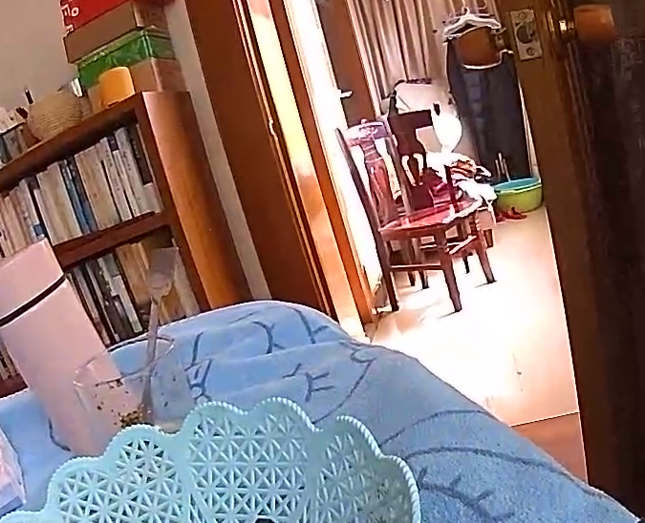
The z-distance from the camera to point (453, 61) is 14.5 ft.
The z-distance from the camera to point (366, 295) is 8.7 ft.
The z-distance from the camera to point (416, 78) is 16.3 ft.
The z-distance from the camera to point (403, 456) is 0.8 ft.
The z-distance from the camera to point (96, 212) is 4.4 ft.
